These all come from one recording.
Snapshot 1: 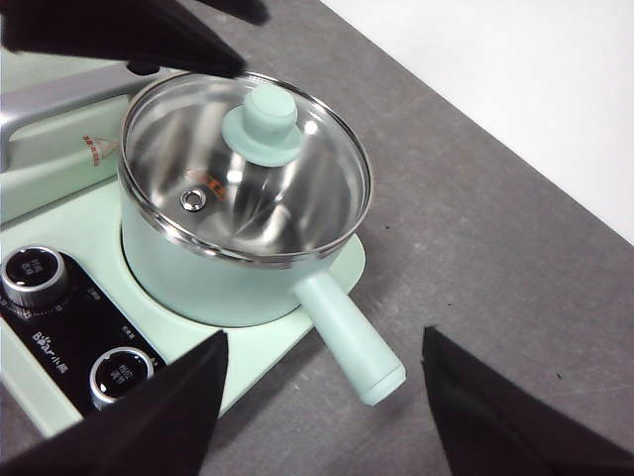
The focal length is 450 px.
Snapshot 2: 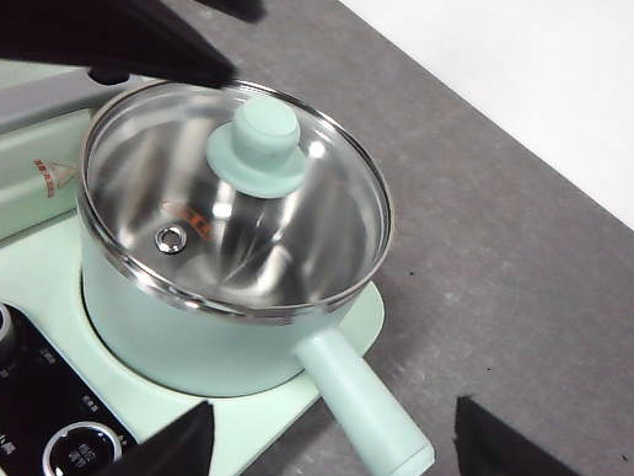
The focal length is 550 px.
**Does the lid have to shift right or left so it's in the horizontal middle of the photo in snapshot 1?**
right

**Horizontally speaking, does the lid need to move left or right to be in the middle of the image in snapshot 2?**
right

